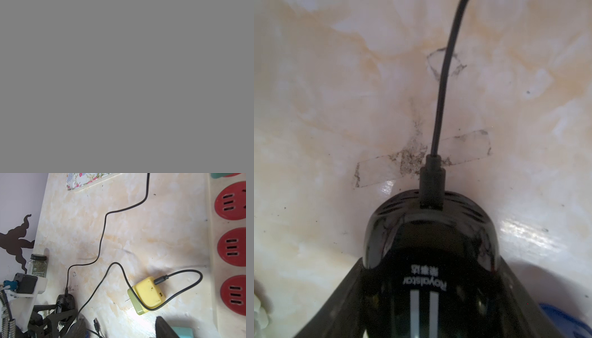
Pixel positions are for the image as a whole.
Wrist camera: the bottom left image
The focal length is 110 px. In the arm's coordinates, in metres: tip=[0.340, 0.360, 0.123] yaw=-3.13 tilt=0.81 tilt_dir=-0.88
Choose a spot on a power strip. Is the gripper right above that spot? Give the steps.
Power strip: pixel (212, 267)
Where the gripper would land: (153, 304)
Error right in the image ~ 0.073 m
Error up in the image ~ 0.047 m
Image right, in the arm's axes = (cos(yaw), sin(yaw)) = (cos(-3.13), sin(-3.13)) = (-1.000, -0.012)
Image up, in the arm's axes = (-sin(yaw), cos(yaw)) = (0.012, -1.000)
Move = error right * image right + error up * image up = 0.073 * (-1.000, -0.012) + 0.047 * (0.012, -1.000) = (-0.072, -0.048) m
New position = tip + move = (0.340, 0.360) + (-0.072, -0.048) = (0.268, 0.312) m
Distance to move = sqrt((-0.072)**2 + (-0.048)**2) = 0.087 m
Lined up (within 0.02 m)? 0.087 >= 0.02, so no
